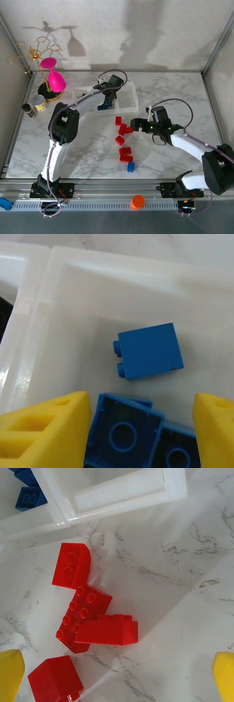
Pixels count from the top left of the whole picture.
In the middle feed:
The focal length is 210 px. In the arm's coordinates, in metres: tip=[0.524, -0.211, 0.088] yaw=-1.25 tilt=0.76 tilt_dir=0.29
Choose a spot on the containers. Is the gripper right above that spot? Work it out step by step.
Containers: pixel (25, 318)
Going straight down, the gripper lands at: (139, 397)
Offset right in the picture ≈ -0.056 m
Offset up in the picture ≈ 0.039 m
Picture right, in the arm's axes = (cos(yaw), sin(yaw)) = (cos(-1.25), sin(-1.25)) = (0.315, -0.949)
Picture up, in the arm's axes = (-sin(yaw), cos(yaw)) = (0.949, 0.315)
Move = offset right × picture right + offset up × picture up = -0.056 × (0.315, -0.949) + 0.039 × (0.949, 0.315) = (0.019, 0.065) m
New position = tip + move = (0.524, -0.211) + (0.019, 0.065) = (0.543, -0.146) m
Length of the move = √(0.019² + 0.065²) = 0.068 m
Lined up (within 0.02 m)? 0.068 ≥ 0.02, so no
